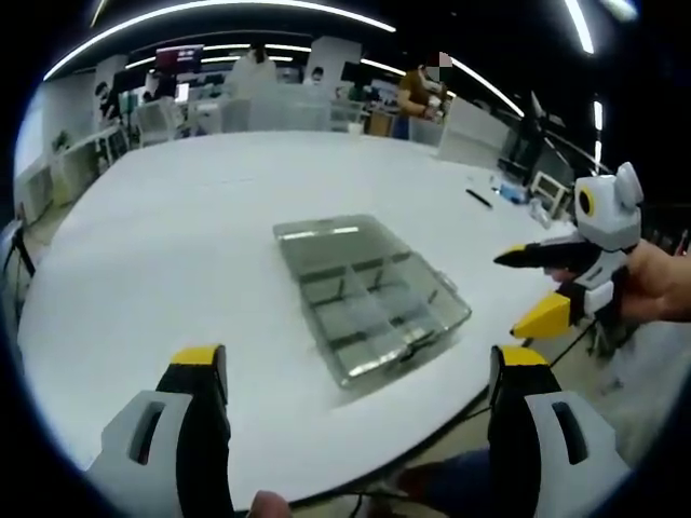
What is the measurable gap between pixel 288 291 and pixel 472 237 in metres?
0.412

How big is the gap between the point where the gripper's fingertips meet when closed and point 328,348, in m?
0.103

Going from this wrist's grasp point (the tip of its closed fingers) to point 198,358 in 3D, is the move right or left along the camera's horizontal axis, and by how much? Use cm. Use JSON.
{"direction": "left", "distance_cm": 6.7}

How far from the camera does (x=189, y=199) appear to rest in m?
0.380

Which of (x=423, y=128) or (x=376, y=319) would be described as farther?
(x=423, y=128)

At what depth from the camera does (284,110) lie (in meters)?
1.017

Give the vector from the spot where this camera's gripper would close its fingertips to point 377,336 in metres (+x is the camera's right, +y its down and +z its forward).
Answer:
(0.027, 0.045, 0.120)

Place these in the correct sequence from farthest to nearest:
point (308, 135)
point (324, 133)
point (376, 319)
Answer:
1. point (324, 133)
2. point (308, 135)
3. point (376, 319)

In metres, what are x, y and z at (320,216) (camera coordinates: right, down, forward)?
(-0.065, -0.064, 0.413)

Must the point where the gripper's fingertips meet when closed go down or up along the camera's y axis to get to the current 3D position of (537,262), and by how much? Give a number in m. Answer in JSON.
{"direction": "up", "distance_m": 0.037}

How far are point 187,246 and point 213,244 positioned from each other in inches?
1.78

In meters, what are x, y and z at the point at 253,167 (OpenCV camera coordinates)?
(-0.276, -0.225, 0.546)

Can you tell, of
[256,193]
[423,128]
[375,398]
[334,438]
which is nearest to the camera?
[334,438]

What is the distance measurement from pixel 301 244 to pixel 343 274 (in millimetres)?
95

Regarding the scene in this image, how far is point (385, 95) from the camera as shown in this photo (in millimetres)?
3638

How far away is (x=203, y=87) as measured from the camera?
2165mm

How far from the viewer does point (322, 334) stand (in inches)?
8.29

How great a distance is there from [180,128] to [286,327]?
242.1 cm

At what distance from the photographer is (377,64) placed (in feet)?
10.779

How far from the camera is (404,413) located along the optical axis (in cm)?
17.7

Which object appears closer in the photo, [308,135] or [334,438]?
[334,438]

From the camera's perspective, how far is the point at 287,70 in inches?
121.43

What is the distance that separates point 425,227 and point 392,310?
9.55 inches

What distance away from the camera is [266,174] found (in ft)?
1.714

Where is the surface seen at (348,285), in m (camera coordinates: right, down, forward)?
(-0.008, 0.039, 0.261)

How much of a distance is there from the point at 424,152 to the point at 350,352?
3.932 feet
